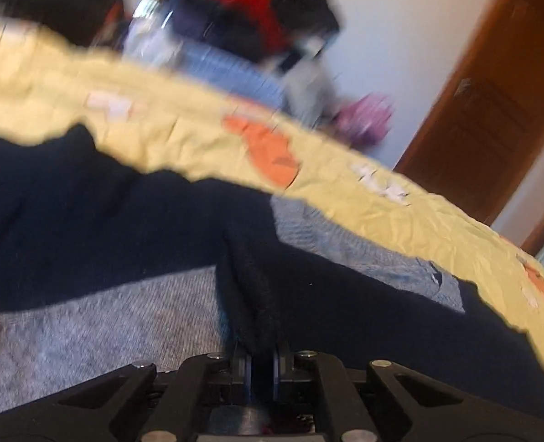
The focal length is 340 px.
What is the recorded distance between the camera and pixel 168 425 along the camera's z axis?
0.059 metres

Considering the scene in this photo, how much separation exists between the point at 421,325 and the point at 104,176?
0.222 meters

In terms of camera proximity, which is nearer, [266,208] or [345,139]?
[266,208]

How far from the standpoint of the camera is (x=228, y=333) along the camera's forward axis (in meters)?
0.151

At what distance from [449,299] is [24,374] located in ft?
1.036

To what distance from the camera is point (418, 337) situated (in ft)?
0.634

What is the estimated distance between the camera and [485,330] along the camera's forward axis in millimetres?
237

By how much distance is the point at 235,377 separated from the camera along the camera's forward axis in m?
0.096

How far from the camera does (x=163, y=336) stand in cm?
13.4

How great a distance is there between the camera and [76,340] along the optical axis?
11.2 centimetres

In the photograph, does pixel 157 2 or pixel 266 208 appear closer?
pixel 266 208

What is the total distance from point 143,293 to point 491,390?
0.233m

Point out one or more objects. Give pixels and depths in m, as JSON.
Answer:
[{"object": "yellow flowered bedspread", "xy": [182, 127], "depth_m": 0.307}]

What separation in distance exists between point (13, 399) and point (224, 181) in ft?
0.695

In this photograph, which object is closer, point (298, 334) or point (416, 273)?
point (298, 334)

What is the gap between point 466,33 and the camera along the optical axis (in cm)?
176.8

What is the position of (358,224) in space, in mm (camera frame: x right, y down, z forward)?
(83, 3, 322)

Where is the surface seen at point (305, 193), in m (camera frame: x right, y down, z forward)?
(0.031, -0.026, 0.320)
